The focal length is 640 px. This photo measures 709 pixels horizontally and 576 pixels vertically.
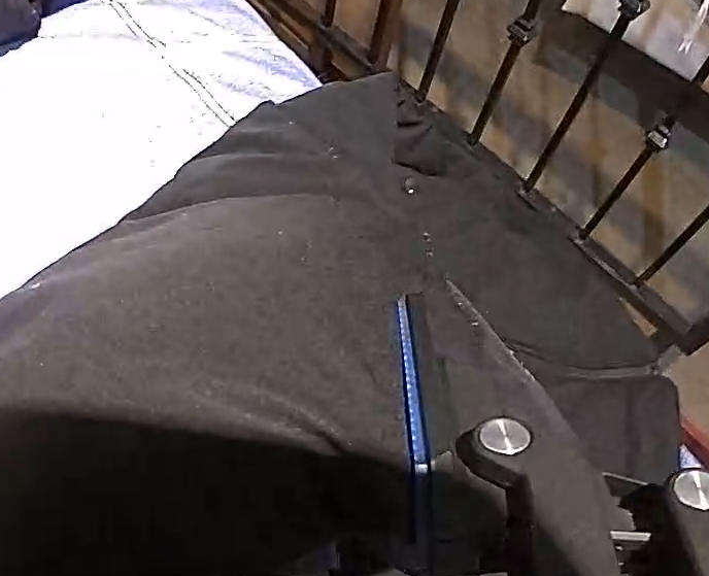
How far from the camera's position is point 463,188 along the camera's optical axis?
396 millimetres

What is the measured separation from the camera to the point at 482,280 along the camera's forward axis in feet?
1.197

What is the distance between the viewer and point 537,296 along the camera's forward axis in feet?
1.216

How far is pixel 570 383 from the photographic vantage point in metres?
0.351

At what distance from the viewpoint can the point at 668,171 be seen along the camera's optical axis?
1.120m

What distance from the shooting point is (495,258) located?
374mm

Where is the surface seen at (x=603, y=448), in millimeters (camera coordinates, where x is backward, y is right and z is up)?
(-335, 138, -97)

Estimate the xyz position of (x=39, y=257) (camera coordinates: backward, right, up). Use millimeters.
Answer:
(-329, -178, 10)

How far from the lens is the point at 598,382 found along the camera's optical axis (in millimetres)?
358

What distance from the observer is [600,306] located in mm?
381

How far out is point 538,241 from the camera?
1.276 feet
